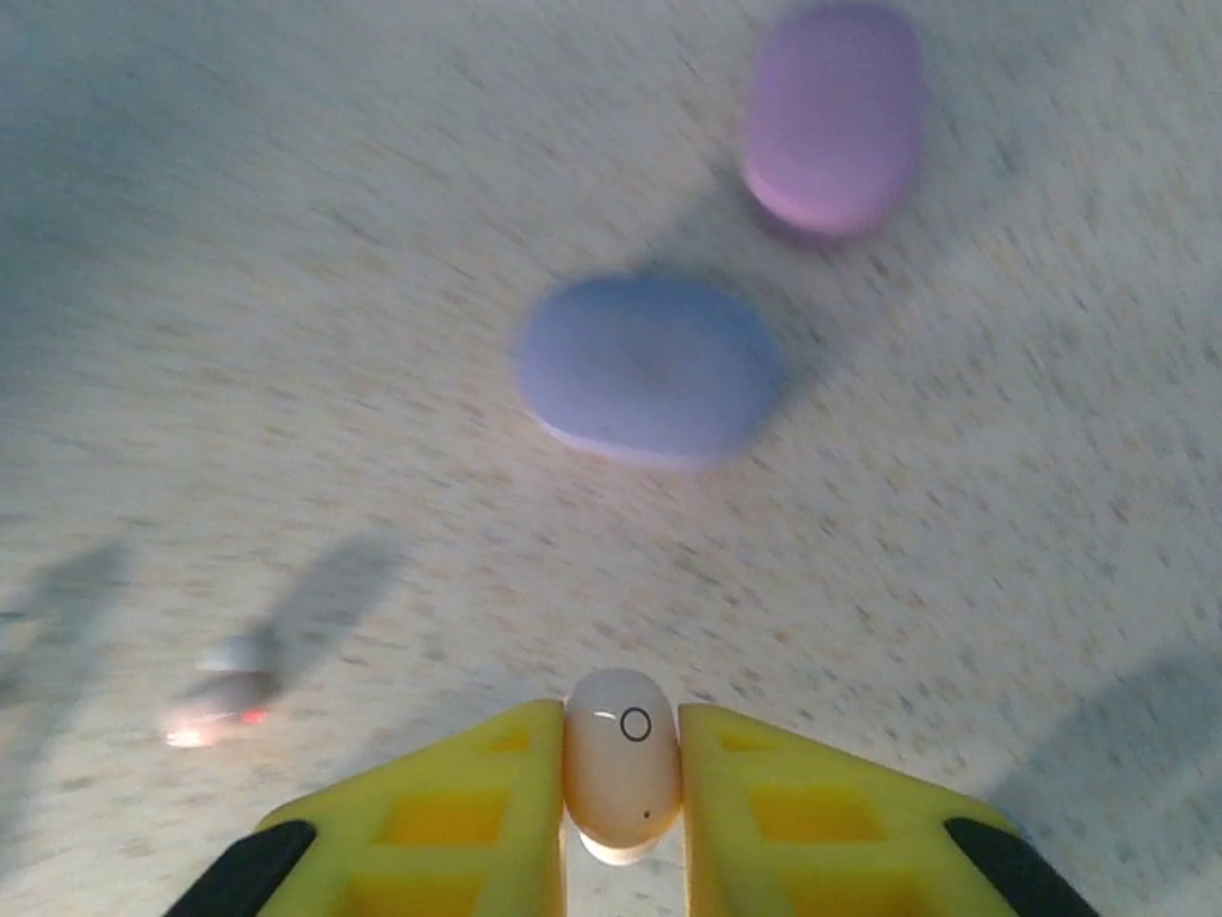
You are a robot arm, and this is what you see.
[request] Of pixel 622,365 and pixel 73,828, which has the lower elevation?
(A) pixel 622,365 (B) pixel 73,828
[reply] B
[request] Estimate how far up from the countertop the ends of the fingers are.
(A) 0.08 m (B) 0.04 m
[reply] A
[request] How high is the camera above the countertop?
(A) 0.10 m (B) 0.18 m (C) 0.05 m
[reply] B
